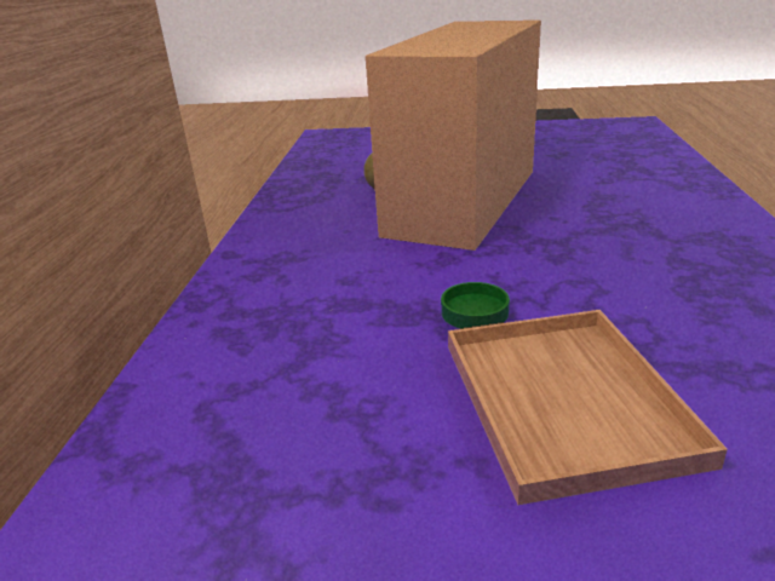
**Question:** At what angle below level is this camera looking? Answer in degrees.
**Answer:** about 29°

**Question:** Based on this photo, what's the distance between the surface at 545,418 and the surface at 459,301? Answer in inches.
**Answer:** about 6.3 inches

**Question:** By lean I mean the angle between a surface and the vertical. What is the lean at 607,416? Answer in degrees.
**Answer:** about 90°

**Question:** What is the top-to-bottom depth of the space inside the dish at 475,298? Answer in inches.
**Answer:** about 0.4 inches

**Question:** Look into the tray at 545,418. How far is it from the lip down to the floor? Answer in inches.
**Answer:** about 0.5 inches

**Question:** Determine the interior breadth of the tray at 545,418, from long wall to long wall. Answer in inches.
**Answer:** about 4.7 inches

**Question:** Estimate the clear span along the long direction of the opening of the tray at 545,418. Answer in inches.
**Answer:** about 6.1 inches

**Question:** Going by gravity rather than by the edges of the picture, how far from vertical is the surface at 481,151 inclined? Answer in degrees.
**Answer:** about 0°

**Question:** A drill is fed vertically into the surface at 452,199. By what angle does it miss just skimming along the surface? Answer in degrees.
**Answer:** about 0°

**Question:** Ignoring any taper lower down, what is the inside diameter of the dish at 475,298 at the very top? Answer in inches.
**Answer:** about 2.1 inches

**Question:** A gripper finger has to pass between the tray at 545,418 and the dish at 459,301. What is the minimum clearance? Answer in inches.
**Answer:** about 0.7 inches

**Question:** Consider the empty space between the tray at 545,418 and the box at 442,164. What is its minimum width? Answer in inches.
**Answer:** about 6.4 inches

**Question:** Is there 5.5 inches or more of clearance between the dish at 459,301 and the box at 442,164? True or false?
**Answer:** false

